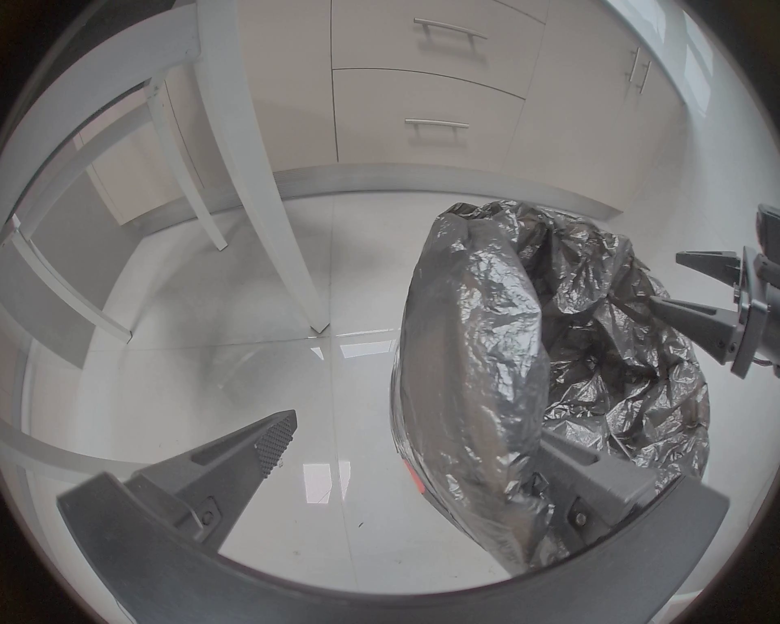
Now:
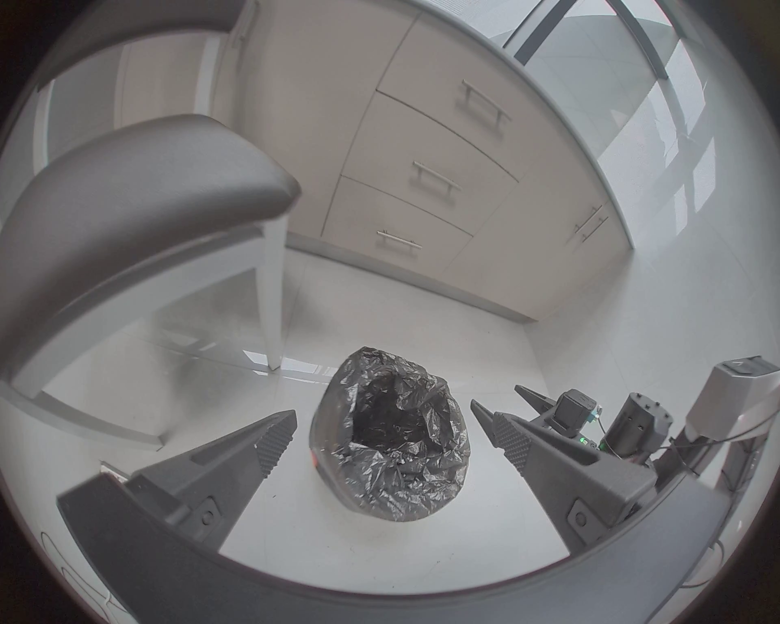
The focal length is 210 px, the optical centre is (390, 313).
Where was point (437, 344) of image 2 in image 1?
hidden
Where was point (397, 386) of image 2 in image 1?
[556, 259]
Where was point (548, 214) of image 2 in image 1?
[594, 60]
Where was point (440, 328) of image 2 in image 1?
hidden
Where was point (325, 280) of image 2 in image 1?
[361, 212]
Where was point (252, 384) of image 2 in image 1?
[295, 361]
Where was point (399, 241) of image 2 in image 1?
[437, 127]
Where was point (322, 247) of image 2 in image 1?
[345, 179]
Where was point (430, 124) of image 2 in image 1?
out of view
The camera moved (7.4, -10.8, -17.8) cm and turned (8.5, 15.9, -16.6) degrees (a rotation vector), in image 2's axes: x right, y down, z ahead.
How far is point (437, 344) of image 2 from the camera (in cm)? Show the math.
Same point in image 1: hidden, so can't triangulate
Estimated depth ≈ 77.5 cm
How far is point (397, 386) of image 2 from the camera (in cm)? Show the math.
Same point in image 1: (556, 259)
Lens distortion: too large to triangulate
Estimated depth ≈ 34.0 cm
